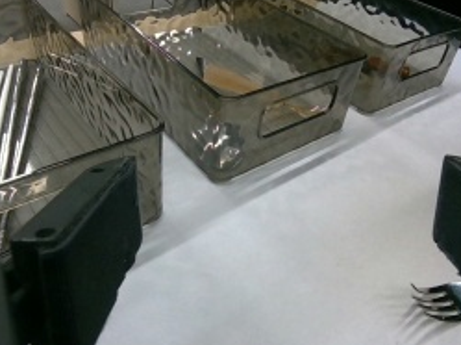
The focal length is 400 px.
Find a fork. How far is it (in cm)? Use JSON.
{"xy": [448, 301], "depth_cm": 24.9}
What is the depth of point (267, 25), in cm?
42.4
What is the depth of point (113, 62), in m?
0.385
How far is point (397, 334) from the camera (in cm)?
22.9
